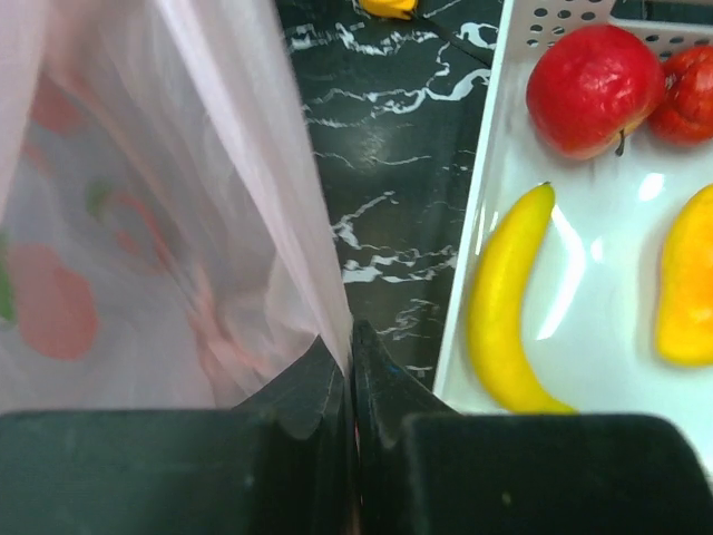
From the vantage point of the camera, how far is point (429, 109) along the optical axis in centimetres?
37.5

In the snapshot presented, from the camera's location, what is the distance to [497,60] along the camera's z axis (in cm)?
28.4

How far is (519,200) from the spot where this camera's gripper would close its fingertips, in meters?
0.23

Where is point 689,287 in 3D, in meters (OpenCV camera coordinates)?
(0.202, 0.012, 0.288)

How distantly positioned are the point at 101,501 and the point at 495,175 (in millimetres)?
352

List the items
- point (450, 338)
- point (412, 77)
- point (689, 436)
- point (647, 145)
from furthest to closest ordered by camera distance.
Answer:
1. point (412, 77)
2. point (647, 145)
3. point (689, 436)
4. point (450, 338)

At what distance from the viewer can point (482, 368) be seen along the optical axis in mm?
314

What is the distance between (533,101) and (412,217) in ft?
0.38

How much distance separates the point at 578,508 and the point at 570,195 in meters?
0.35

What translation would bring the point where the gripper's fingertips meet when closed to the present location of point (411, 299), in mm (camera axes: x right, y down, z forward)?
(43, 4, 209)

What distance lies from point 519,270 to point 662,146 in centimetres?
14.2

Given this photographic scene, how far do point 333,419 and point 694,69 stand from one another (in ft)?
1.10

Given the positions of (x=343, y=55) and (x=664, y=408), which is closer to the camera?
(x=664, y=408)

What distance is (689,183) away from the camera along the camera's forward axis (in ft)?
1.09

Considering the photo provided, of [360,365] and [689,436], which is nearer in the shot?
[360,365]

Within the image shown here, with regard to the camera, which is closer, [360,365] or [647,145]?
[360,365]

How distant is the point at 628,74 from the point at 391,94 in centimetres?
16.8

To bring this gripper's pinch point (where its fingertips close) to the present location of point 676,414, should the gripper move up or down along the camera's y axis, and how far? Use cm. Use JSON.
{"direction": "down", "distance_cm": 7.8}

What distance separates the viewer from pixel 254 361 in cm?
21.9

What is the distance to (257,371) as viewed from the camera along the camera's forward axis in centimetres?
21.9

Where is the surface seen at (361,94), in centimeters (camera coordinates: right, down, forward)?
(0.4, -13.9, 38.6)

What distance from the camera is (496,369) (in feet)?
1.02

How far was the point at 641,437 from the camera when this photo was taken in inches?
1.28

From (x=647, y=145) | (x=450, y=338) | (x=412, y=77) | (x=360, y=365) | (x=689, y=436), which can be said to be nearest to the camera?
(x=360, y=365)

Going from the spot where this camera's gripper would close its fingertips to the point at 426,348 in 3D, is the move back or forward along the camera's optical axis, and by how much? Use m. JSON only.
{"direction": "forward", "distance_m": 0.203}

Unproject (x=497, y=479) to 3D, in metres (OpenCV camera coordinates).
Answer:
(0.009, 0.014, 0.031)

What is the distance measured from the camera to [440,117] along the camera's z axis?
14.64 inches
